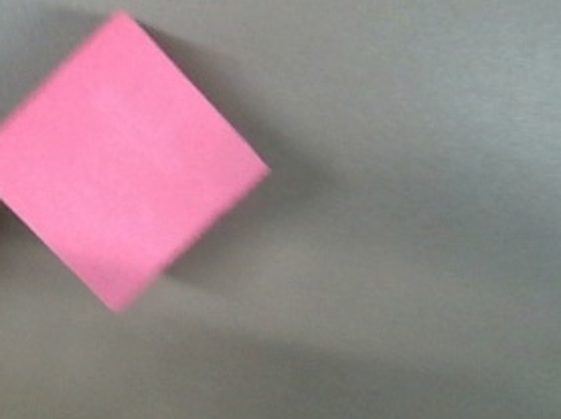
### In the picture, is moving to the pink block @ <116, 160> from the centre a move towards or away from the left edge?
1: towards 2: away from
1

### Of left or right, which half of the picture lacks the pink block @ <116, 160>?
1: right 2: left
1

